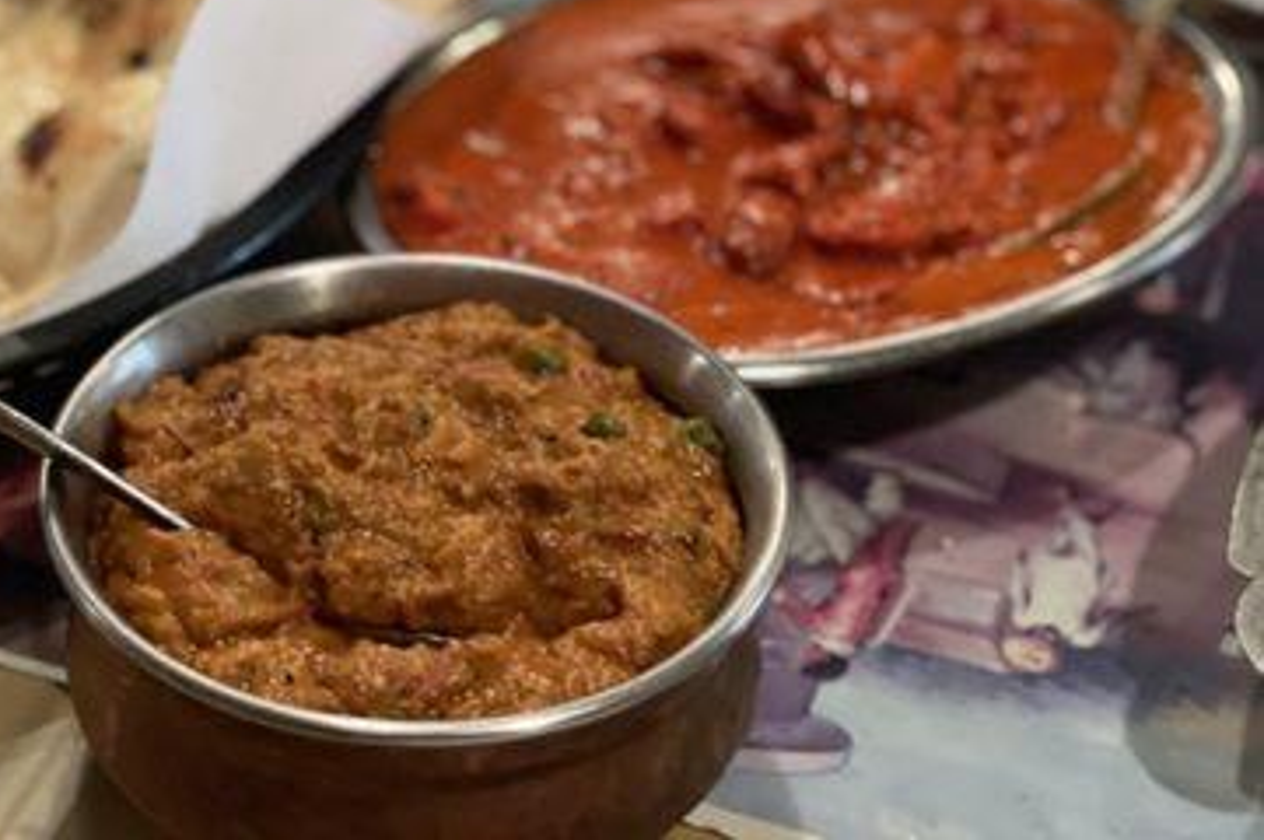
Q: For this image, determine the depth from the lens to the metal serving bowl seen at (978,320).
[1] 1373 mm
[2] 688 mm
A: 2
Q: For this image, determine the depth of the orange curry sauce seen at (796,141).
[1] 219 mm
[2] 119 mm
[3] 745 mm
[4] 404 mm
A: 3
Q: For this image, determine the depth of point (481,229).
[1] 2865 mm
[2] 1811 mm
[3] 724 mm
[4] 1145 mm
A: 3
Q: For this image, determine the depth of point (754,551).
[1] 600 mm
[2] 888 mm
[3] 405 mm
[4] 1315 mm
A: 1
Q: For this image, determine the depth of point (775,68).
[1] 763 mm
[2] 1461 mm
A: 1
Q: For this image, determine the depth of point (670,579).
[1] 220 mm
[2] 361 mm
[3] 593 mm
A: 3
